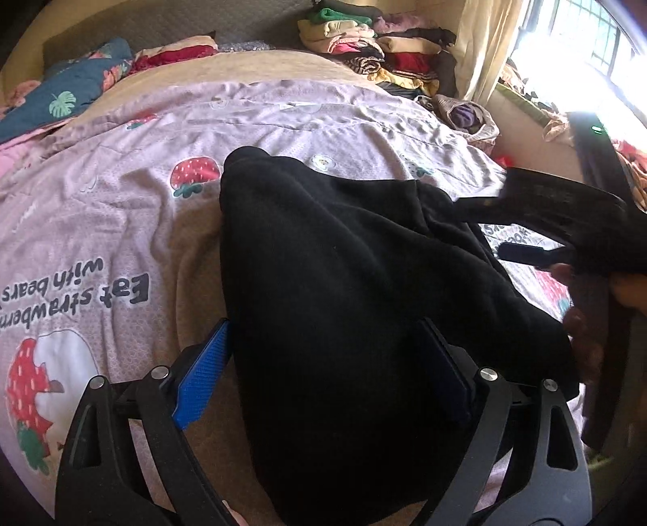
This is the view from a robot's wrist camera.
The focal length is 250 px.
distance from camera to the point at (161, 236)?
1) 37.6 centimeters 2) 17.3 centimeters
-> 2
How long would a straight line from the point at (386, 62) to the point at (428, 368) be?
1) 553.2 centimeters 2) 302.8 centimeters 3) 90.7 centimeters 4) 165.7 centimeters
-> 4
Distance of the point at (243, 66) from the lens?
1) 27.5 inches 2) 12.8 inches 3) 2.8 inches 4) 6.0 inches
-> 1
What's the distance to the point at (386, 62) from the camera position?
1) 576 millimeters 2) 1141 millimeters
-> 2
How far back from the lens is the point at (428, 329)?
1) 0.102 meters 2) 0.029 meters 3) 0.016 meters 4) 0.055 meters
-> 1
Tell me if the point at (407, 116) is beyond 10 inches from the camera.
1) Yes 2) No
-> 1
